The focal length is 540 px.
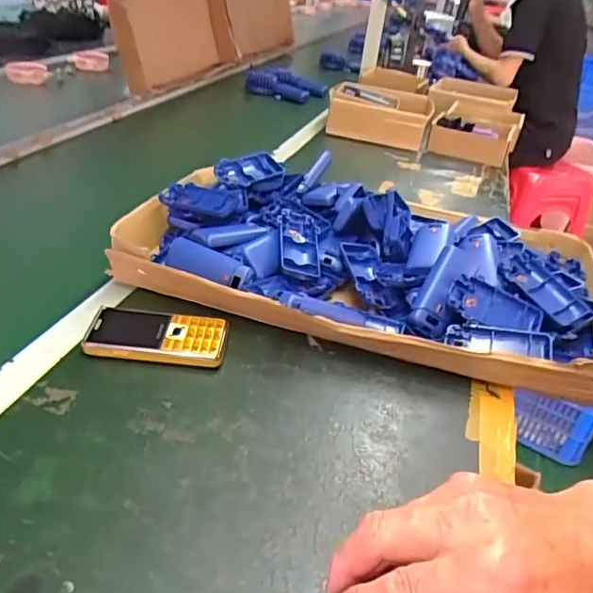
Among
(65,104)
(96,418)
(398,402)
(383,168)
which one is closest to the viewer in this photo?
(96,418)

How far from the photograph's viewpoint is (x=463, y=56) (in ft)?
6.494

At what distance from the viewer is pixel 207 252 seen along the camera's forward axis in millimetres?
566

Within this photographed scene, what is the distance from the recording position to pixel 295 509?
1.217ft

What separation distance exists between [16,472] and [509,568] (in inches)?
12.97

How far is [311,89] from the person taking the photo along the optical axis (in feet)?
4.910

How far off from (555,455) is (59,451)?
1.360 m

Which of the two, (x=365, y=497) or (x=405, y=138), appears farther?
(x=405, y=138)

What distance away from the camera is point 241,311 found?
55.0 centimetres

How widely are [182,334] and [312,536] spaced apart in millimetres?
223

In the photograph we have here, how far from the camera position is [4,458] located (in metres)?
0.388

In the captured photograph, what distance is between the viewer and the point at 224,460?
1.307ft

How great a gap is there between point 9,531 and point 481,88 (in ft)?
4.836

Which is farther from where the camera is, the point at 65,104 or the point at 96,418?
the point at 65,104

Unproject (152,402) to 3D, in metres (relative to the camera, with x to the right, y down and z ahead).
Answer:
(-0.121, 0.089, 0.447)

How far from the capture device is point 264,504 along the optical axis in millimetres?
372

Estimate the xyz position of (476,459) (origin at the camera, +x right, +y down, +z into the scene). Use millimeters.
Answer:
(143, 130, 425)

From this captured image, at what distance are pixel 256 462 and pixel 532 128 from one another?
1772 mm

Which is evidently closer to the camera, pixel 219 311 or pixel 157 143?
pixel 219 311

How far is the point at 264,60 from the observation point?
5.929 ft

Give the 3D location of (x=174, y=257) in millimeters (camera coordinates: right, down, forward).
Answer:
(-129, -41, 571)

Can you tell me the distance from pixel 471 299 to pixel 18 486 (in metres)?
0.431

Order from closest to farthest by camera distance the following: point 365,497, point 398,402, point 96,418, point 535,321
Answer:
point 365,497
point 96,418
point 398,402
point 535,321
